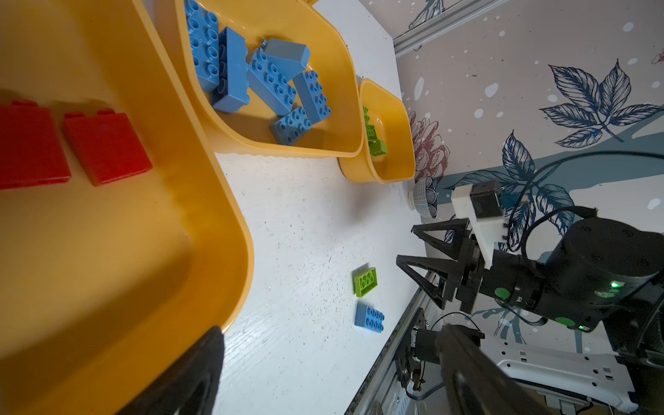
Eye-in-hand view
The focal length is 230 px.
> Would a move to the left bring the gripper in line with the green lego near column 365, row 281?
No
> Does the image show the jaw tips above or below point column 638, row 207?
Below
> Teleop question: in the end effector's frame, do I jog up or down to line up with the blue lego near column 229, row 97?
Up
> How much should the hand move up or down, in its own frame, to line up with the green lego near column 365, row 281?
Down 8.2 in
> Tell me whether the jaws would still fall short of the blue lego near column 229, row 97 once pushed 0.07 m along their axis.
Yes
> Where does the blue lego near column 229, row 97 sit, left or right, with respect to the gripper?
Left
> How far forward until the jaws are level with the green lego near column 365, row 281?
9.5 in
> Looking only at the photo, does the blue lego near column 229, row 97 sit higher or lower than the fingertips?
Higher
